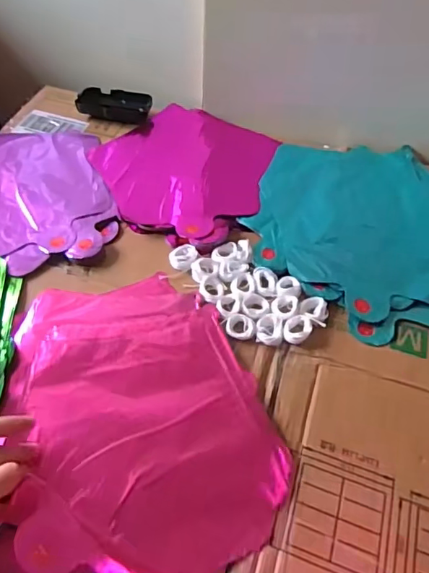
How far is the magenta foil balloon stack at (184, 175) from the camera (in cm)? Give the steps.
Opposite edges: (90, 154), (259, 209)
Actual span ~ 23.2 cm
Apparent span = sqrt((259 - 90)**2 + (209 - 154)**2) = 178 px
Focal length ~ 500 px
Depth = focal length * actual span / apparent span = 500 * 23.2 / 178 = 65.2 cm
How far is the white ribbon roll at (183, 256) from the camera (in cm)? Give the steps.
Opposite edges: (191, 244), (174, 269)
Actual span ~ 3.3 cm
Apparent span = sqrt((191 - 174)**2 + (269 - 244)**2) = 30 px
Depth = focal length * actual span / apparent span = 500 * 3.3 / 30 = 55.0 cm
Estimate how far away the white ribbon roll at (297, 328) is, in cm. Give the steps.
Opposite edges: (282, 328), (313, 328)
Actual span ~ 3.0 cm
Apparent span = 313 - 282 = 31 px
Depth = focal length * actual span / apparent span = 500 * 3.0 / 31 = 48.4 cm
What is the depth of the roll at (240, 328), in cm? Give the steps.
Opposite edges: (224, 327), (255, 327)
Actual span ~ 3.0 cm
Apparent span = 255 - 224 = 31 px
Depth = focal length * actual span / apparent span = 500 * 3.0 / 31 = 48.4 cm
